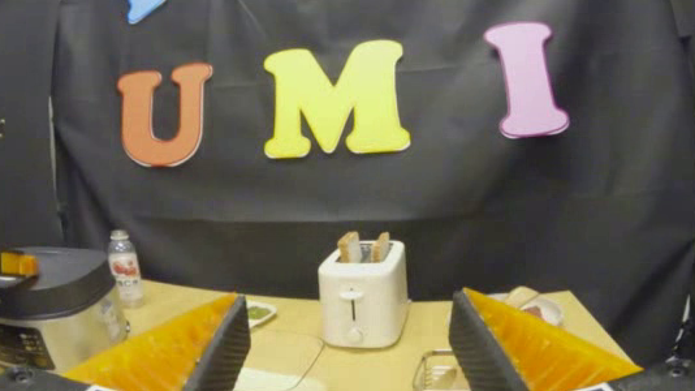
- farther one between the point at 99,179 and the point at 587,252: the point at 99,179
- estimated depth of the point at 156,177: 107.5 centimeters
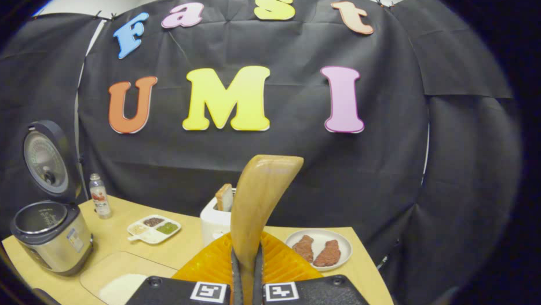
- farther one between the point at 399,189 and the point at 325,250: the point at 399,189
- estimated depth of the point at 282,58: 69.6 centimeters
